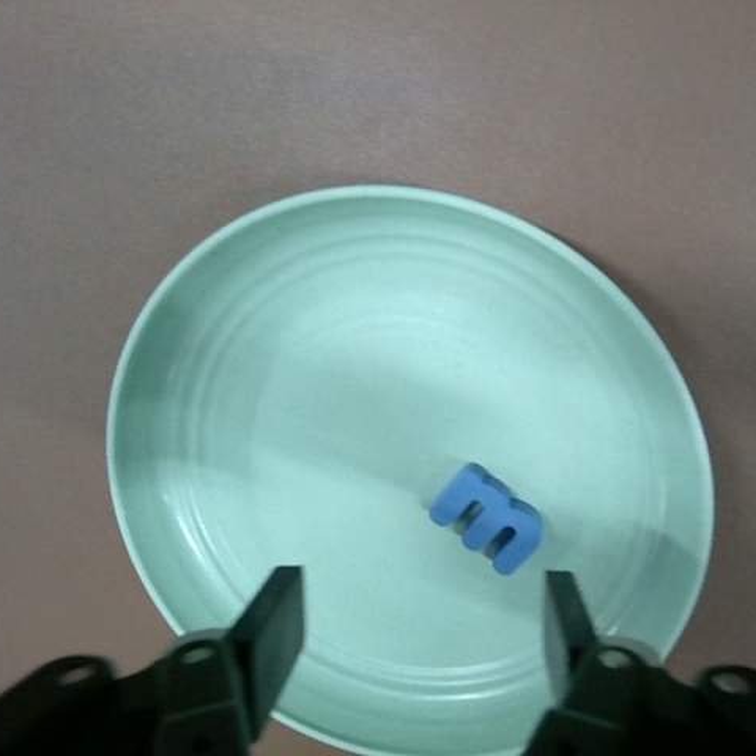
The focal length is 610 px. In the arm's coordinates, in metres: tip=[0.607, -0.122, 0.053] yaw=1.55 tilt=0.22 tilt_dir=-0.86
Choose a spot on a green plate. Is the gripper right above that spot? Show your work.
Green plate: pixel (266, 314)
Going straight down, the gripper lands at: (455, 532)
Offset right in the image ≈ -0.064 m
Offset up in the image ≈ 0.075 m
Image right, in the arm's axes = (cos(yaw), sin(yaw)) = (cos(1.55), sin(1.55)) = (0.021, 1.000)
Image up, in the arm's axes = (-sin(yaw), cos(yaw)) = (-1.000, 0.021)
Move = offset right · image right + offset up · image up = -0.064 · (0.021, 1.000) + 0.075 · (-1.000, 0.021) = (-0.076, -0.062) m
Goal = tip + move = (0.607, -0.122) + (-0.076, -0.062) = (0.531, -0.184) m
Distance to move = √((-0.076)² + (-0.062)²) = 0.098 m
Lined up (within 0.02 m)? 0.098 ≥ 0.02, so no
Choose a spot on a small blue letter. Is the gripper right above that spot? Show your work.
Small blue letter: pixel (485, 515)
Going straight down, the gripper lands at: (455, 532)
Offset right in the image ≈ 0.011 m
Offset up in the image ≈ 0.007 m
Image right, in the arm's axes = (cos(yaw), sin(yaw)) = (cos(1.55), sin(1.55)) = (0.021, 1.000)
Image up, in the arm's axes = (-sin(yaw), cos(yaw)) = (-1.000, 0.021)
Move = offset right · image right + offset up · image up = 0.011 · (0.021, 1.000) + 0.007 · (-1.000, 0.021) = (-0.007, 0.011) m
Goal = tip + move = (0.607, -0.122) + (-0.007, 0.011) = (0.600, -0.111) m
Distance to move = √((-0.007)² + 0.011²) = 0.013 m
Lined up (within 0.02 m)? 0.013 < 0.02, so yes
